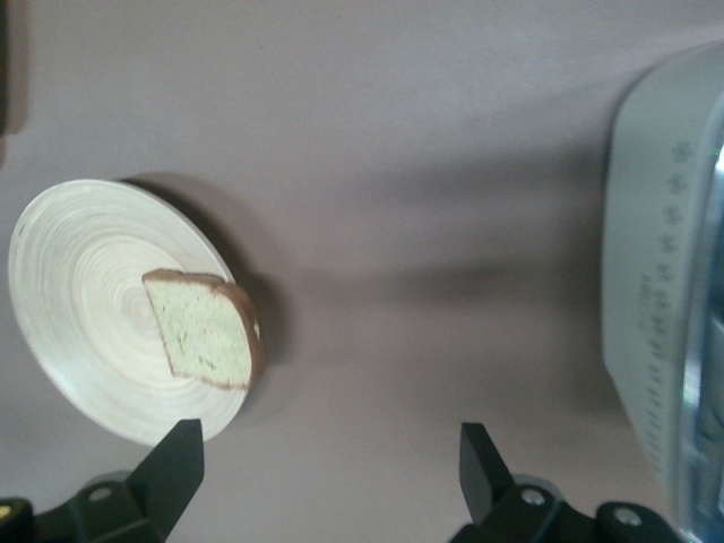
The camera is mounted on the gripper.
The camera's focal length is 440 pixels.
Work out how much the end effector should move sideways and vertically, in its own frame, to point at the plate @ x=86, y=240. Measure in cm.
Left by 28.1 centimeters; up by 6.0 centimeters.

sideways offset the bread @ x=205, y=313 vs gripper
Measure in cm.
Left by 13.5 centimeters.

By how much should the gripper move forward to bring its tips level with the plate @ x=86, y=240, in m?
0.307 meters.

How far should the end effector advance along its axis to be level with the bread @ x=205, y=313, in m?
0.243 meters.

